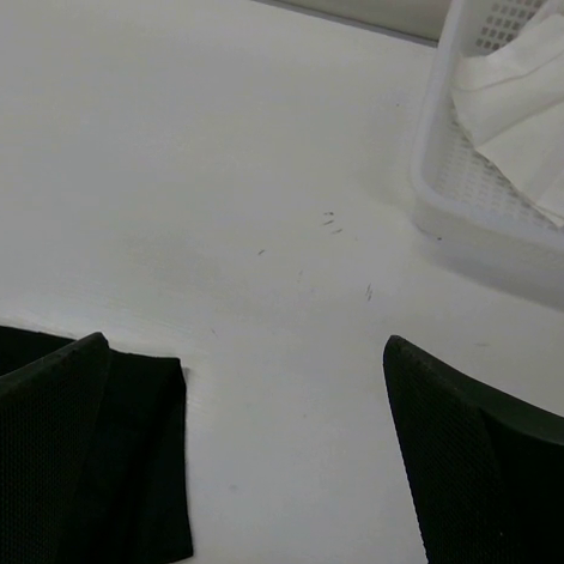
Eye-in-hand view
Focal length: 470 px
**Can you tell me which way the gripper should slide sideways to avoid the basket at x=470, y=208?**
left

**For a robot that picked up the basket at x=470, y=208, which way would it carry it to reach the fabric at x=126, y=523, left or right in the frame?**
left

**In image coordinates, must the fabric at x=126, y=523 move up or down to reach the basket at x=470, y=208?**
up

